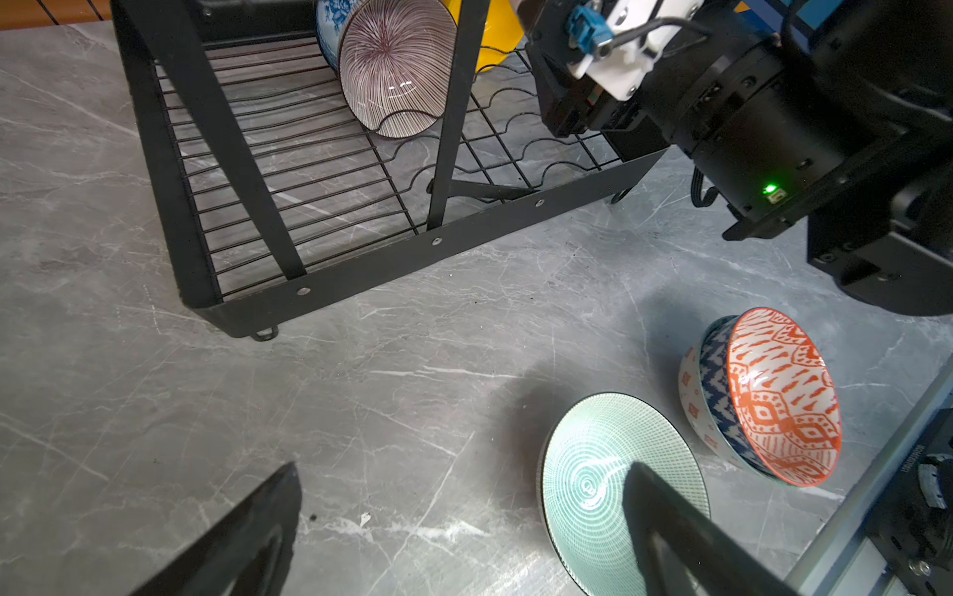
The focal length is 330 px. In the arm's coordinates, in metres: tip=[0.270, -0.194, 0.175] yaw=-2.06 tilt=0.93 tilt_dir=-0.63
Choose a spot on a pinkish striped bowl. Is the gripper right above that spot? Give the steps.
Pinkish striped bowl: at (395, 67)
Going straight down, the gripper lands at: (417, 472)
Gap right in the picture ≈ -0.044 m
Gap up in the picture ≈ 0.334 m
Picture right, in the arm's axes = (cos(yaw), sin(yaw)) = (cos(-2.06), sin(-2.06)) = (-0.470, -0.883)
Picture up, in the arm's axes = (-sin(yaw), cos(yaw)) = (0.883, -0.470)
Move = gap right * picture right + gap up * picture up = -0.044 * (-0.470, -0.883) + 0.334 * (0.883, -0.470) = (0.316, -0.118) m
New position = tip + move = (0.270, -0.194) + (0.316, -0.118) = (0.586, -0.312) m
Length of the move = sqrt(0.316^2 + (-0.118)^2) = 0.337 m
Lined up (within 0.02 m)? 0.337 >= 0.02, so no
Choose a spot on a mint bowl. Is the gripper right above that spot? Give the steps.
Mint bowl: at (593, 465)
Going straight down, the gripper lands at: (417, 472)
Gap right in the picture ≈ 0.133 m
Gap up in the picture ≈ 0.003 m
Picture right, in the arm's axes = (cos(yaw), sin(yaw)) = (cos(-2.06), sin(-2.06)) = (-0.470, -0.883)
Picture up, in the arm's axes = (-sin(yaw), cos(yaw)) = (0.883, -0.470)
Move = gap right * picture right + gap up * picture up = 0.133 * (-0.470, -0.883) + 0.003 * (0.883, -0.470) = (-0.060, -0.119) m
New position = tip + move = (0.270, -0.194) + (-0.060, -0.119) = (0.210, -0.313) m
Length of the move = sqrt((-0.060)^2 + (-0.119)^2) = 0.133 m
Lined up (within 0.02 m)? 0.133 >= 0.02, so no
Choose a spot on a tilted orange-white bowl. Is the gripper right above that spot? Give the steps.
Tilted orange-white bowl: at (783, 398)
Going straight down, the gripper lands at: (417, 472)
Gap right in the picture ≈ 0.301 m
Gap up in the picture ≈ 0.049 m
Picture right, in the arm's axes = (cos(yaw), sin(yaw)) = (cos(-2.06), sin(-2.06)) = (-0.470, -0.883)
Picture up, in the arm's axes = (-sin(yaw), cos(yaw)) = (0.883, -0.470)
Move = gap right * picture right + gap up * picture up = 0.301 * (-0.470, -0.883) + 0.049 * (0.883, -0.470) = (-0.098, -0.289) m
New position = tip + move = (0.270, -0.194) + (-0.098, -0.289) = (0.172, -0.483) m
Length of the move = sqrt((-0.098)^2 + (-0.289)^2) = 0.305 m
Lined up (within 0.02 m)? 0.305 >= 0.02, so no
